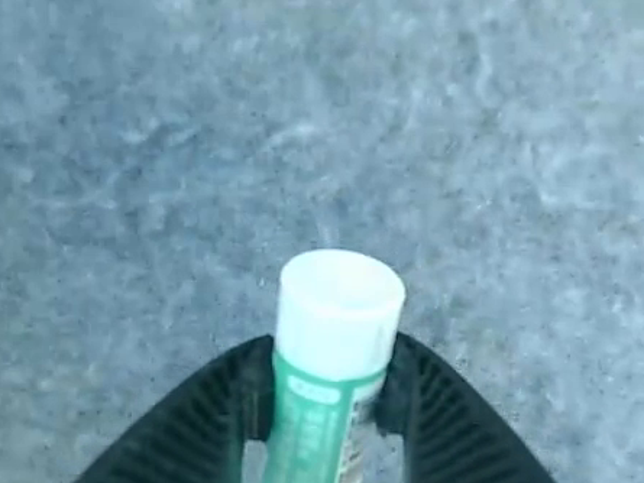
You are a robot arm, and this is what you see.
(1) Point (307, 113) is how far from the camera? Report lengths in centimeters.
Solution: 14.7 cm
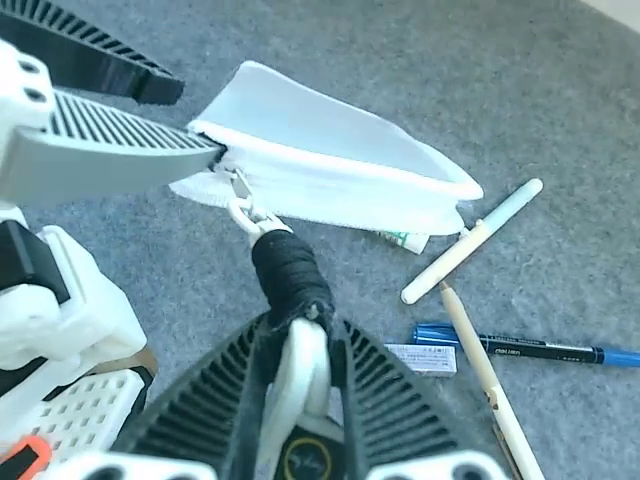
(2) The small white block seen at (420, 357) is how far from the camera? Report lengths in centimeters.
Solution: 26.7 cm
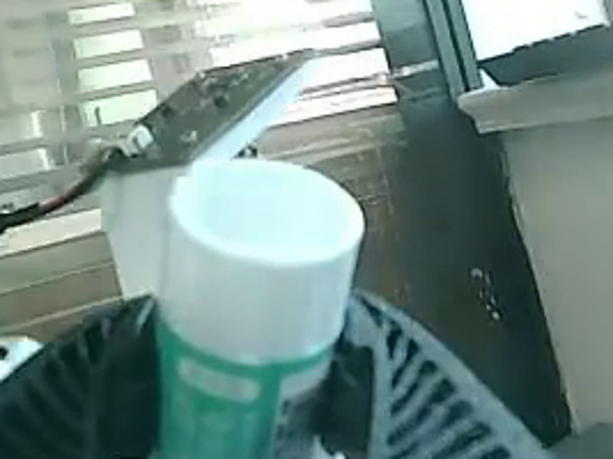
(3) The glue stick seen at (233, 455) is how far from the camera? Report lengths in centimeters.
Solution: 11.9 cm
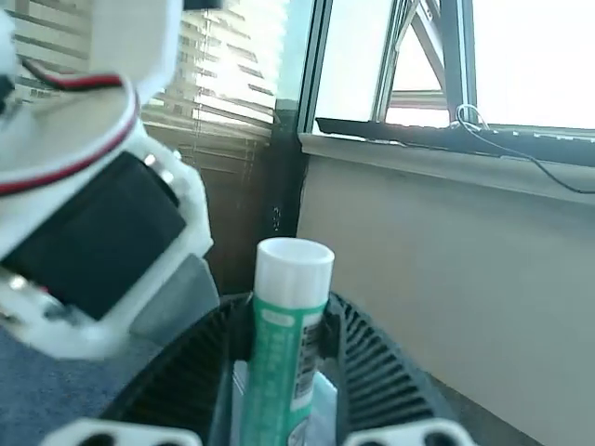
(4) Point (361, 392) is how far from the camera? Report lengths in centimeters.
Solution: 8.7 cm
